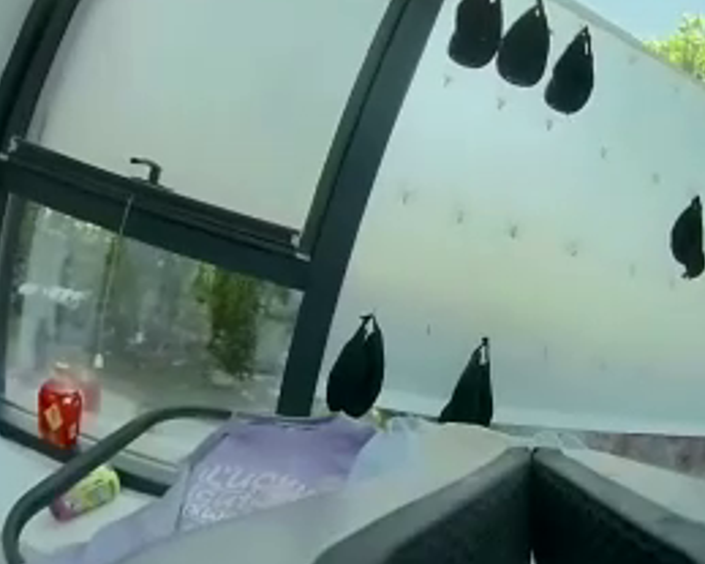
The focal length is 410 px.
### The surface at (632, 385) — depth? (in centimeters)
107.2

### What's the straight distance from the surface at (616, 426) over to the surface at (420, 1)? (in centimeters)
135.7

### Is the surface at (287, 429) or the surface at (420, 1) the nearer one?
surface at (287, 429)

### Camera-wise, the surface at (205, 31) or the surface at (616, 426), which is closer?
surface at (205, 31)

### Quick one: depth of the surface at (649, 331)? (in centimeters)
104.8

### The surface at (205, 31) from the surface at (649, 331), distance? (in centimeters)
149.5

